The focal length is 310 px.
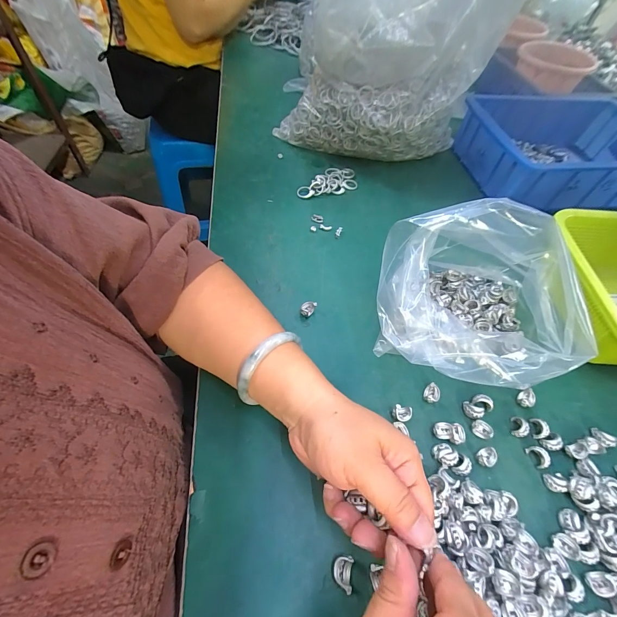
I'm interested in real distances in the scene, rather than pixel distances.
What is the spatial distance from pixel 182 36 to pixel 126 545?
95.6 centimetres

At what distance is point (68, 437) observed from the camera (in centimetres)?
15.6

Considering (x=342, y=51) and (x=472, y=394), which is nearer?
(x=472, y=394)

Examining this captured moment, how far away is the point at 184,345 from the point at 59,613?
165mm

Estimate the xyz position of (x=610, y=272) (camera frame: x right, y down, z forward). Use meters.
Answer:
(0.394, -0.046, 0.400)

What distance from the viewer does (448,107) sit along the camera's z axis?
0.415 m

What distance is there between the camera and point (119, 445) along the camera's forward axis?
0.580 feet

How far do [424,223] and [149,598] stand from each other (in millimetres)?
301

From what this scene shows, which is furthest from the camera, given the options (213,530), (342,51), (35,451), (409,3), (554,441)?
(342,51)

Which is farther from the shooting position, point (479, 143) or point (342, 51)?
point (479, 143)

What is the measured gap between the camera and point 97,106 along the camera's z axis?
1372 millimetres

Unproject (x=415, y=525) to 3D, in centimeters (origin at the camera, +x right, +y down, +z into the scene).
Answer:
(6.0, 12.1, 17.1)

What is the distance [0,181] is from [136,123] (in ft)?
5.787

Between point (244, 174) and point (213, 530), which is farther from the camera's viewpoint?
point (244, 174)

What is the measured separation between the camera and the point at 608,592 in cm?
22.4

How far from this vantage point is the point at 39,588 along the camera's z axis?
0.443 feet

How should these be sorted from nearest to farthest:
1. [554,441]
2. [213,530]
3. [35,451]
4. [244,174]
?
1. [35,451]
2. [213,530]
3. [554,441]
4. [244,174]

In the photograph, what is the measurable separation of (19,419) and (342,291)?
0.294m

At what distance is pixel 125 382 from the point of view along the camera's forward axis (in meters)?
0.200

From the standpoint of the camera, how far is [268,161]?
19.28 inches

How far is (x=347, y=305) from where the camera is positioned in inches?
13.95

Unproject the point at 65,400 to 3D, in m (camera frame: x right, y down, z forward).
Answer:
(-0.126, 0.048, 0.160)

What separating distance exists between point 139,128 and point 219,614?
192.5 centimetres
